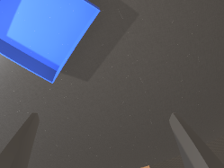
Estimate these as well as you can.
The estimated depth of the bin at (34, 20) from the camera is 319 millimetres.
The distance between the lens and point (205, 43) is 402 millimetres.
The actual distance between point (205, 43) and the bin at (34, 20) is close to 465 millimetres.
The camera sees point (221, 21) at a depth of 366 millimetres.
Judging by eye, point (0, 21) is 305 millimetres from the camera.
